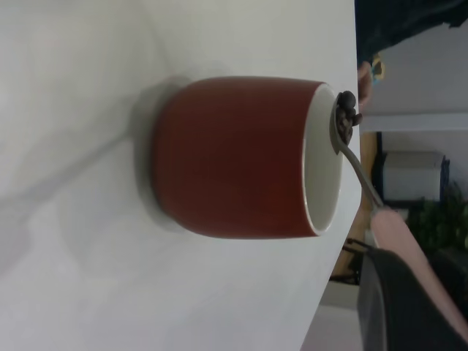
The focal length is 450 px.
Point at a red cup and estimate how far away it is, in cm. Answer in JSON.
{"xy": [234, 156], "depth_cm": 21.4}
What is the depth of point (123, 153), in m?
0.23
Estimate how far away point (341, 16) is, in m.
0.63
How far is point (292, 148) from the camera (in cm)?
20.4
